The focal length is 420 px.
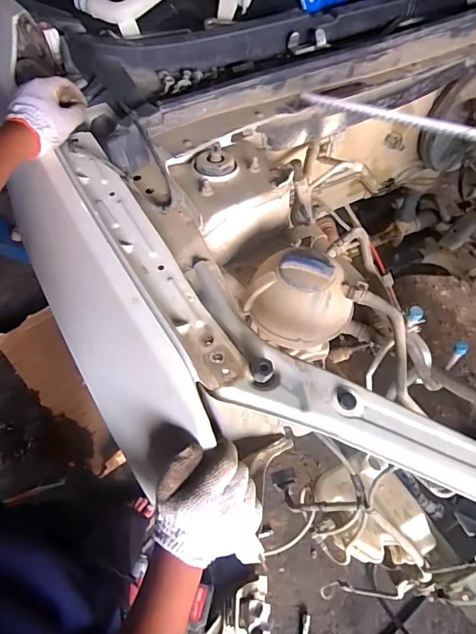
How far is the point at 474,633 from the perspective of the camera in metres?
1.199

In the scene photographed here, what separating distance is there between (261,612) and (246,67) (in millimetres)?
1282

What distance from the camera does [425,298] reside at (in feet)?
6.168

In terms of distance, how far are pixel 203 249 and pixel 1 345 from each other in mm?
1441

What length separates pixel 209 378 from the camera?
0.499 metres

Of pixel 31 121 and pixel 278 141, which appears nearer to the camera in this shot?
pixel 31 121

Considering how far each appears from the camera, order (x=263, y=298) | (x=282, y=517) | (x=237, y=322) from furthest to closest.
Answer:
(x=282, y=517) → (x=263, y=298) → (x=237, y=322)

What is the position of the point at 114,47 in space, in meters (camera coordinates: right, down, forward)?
(-0.206, -0.445, 0.708)

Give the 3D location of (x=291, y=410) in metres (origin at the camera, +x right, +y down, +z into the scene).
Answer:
(0.059, 0.107, 0.476)

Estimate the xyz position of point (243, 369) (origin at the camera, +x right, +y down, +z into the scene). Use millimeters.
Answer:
(6, 64, 504)

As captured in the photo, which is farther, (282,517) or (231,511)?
(282,517)

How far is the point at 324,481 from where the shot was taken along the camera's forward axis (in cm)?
73.0

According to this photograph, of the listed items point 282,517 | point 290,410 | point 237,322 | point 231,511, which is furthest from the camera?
point 282,517

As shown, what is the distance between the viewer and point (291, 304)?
59.2 centimetres

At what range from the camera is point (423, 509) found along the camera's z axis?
0.700m

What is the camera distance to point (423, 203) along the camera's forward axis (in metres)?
1.531

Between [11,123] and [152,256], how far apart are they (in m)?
0.263

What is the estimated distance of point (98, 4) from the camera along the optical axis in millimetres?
725

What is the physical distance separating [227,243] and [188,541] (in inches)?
16.97

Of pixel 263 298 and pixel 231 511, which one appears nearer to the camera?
pixel 231 511

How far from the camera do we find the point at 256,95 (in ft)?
2.320

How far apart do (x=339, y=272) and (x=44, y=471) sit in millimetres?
1340

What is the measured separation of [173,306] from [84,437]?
1.168 metres
